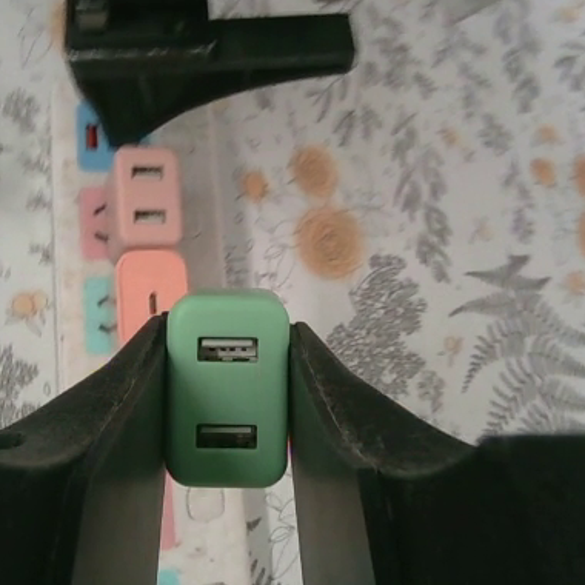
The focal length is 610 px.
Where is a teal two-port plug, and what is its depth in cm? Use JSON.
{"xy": [225, 336], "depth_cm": 12.5}
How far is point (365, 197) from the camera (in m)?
0.352
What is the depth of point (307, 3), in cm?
36.6
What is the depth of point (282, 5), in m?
0.358
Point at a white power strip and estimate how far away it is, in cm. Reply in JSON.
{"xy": [225, 558], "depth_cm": 26.1}
